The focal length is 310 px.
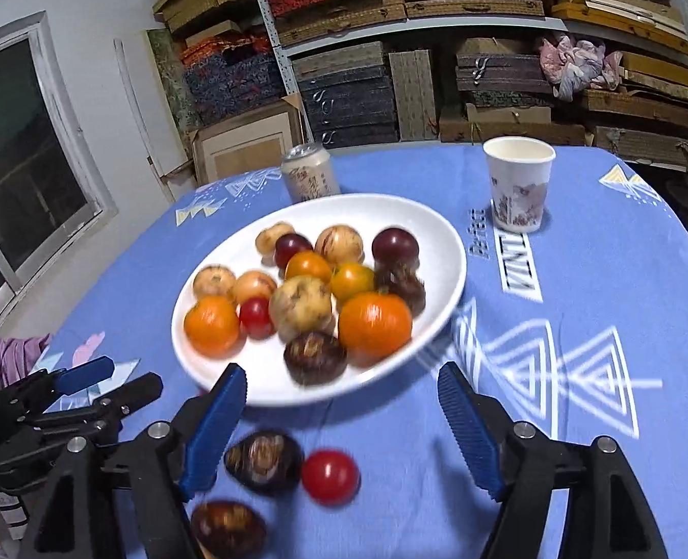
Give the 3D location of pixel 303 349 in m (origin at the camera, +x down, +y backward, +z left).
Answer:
(0.045, -0.197, 0.026)

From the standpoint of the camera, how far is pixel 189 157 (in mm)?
1456

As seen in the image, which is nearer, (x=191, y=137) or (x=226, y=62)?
(x=226, y=62)

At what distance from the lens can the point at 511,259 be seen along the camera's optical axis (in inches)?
10.12

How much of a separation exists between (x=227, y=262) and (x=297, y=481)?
240 millimetres

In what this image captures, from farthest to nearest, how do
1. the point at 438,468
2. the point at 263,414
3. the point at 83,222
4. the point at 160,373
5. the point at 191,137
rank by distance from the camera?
the point at 191,137 → the point at 83,222 → the point at 160,373 → the point at 263,414 → the point at 438,468

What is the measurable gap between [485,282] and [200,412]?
227 millimetres

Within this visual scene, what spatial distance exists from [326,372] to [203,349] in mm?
101

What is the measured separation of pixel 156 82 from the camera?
1145mm

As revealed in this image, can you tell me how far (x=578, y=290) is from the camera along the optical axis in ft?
0.68

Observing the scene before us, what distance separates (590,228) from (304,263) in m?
0.30

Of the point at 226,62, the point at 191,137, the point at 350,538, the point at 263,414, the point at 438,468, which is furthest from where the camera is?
the point at 191,137

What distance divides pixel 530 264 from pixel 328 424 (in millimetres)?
215

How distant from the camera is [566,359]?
0.551ft

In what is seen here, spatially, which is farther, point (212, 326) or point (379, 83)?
point (379, 83)

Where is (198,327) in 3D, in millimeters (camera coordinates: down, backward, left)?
(36, -217, 109)

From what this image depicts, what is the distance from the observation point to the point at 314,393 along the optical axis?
163 mm

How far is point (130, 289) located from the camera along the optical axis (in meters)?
0.39

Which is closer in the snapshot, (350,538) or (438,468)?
(350,538)

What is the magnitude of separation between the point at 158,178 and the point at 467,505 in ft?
5.47

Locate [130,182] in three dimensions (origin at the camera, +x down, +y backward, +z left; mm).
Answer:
(-457, -1174, 998)

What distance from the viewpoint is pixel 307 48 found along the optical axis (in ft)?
3.41

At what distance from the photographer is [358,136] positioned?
1.28 meters
